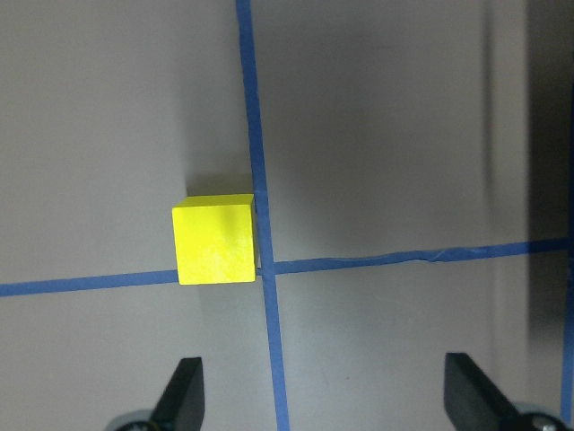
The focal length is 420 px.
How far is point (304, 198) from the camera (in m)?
0.312
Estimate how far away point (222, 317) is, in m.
0.327
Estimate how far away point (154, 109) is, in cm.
29.6
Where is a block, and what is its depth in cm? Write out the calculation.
Position in the image: (213, 229)
Edge pixels: (175, 241), (253, 237)
Span in the image = sqrt((253 - 175)**2 + (241 - 237)**2) = 78 px
Real span ~ 4.9 cm
Depth = focal length * real span / span in the image = 420 * 4.9 / 78 = 26.4 cm
